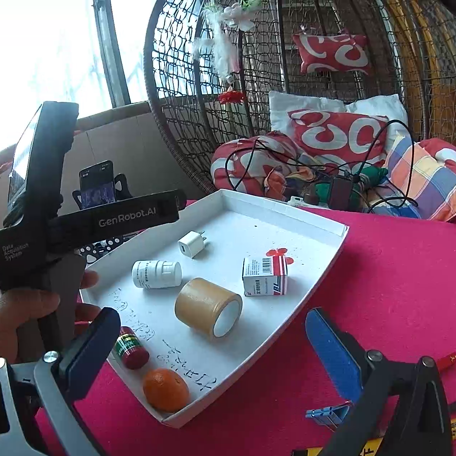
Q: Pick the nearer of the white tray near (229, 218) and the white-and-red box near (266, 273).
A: Depth-wise, of the white tray near (229, 218) and the white-and-red box near (266, 273), the nearer is the white-and-red box.
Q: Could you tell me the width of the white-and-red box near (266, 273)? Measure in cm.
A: From the image, the width of the white-and-red box near (266, 273) is estimated at 4.8 cm.
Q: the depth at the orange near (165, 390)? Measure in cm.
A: The orange near (165, 390) lies at roughly 14.0 cm from the camera.
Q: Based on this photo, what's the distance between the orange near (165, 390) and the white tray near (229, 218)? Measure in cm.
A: The real-world distance between the orange near (165, 390) and the white tray near (229, 218) is approximately 30.9 cm.
